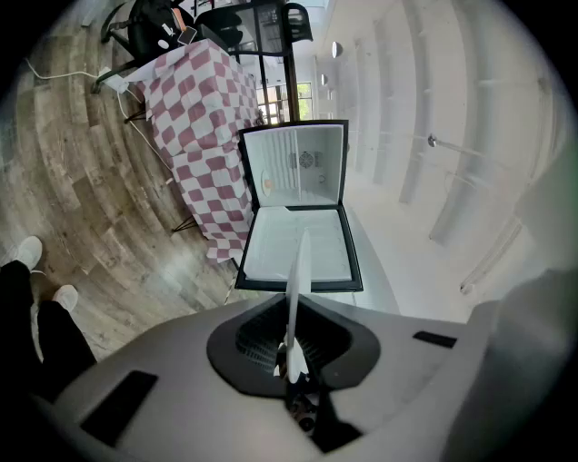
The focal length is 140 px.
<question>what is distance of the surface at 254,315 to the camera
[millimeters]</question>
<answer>Approximately 72 mm</answer>
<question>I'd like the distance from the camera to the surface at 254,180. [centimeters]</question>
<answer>Approximately 63.4 cm</answer>
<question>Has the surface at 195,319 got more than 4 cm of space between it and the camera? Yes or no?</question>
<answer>Yes</answer>
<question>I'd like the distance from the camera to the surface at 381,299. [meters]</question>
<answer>Approximately 1.370 m</answer>
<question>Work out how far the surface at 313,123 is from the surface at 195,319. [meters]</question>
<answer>Approximately 0.640 m</answer>
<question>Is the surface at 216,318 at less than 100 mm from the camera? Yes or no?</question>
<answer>Yes</answer>
